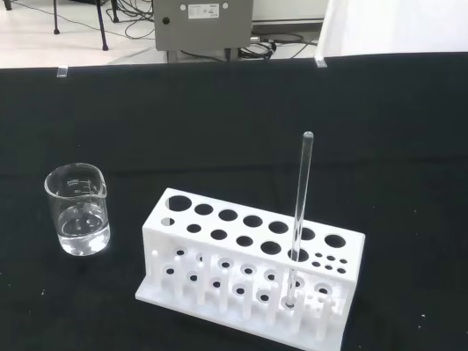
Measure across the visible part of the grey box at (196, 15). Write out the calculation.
Physical size ≈ 45.4 cm
Edges: (154, 15), (252, 15)
Size in the image = 252 - 154 = 98 px
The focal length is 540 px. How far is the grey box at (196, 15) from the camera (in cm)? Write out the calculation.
Distance from the camera = focal length × physical size / size in the image = 540 × 45.4 / 98 = 250.2 cm
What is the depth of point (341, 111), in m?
0.921
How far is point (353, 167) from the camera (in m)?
0.802
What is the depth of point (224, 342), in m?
0.574
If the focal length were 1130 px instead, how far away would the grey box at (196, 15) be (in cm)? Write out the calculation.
Distance from the camera = focal length × physical size / size in the image = 1130 × 45.4 / 98 = 523.5 cm
